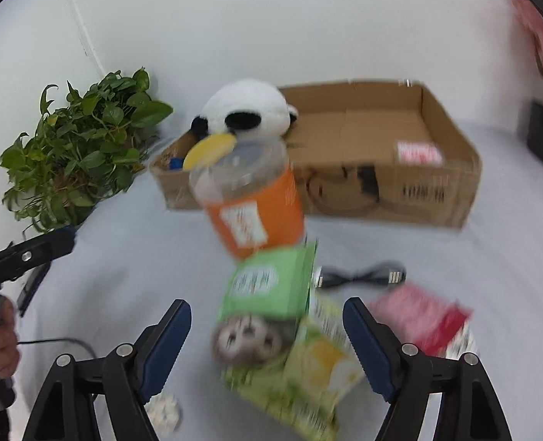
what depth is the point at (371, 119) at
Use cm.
Maybe 40 centimeters.
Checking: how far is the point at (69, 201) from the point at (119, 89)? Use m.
approx 0.36 meters
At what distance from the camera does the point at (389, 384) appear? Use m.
Approximately 0.06 meters.
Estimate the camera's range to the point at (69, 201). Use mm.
The depth is 428 millimeters.
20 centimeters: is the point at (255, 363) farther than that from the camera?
No
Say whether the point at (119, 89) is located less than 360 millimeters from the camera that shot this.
No
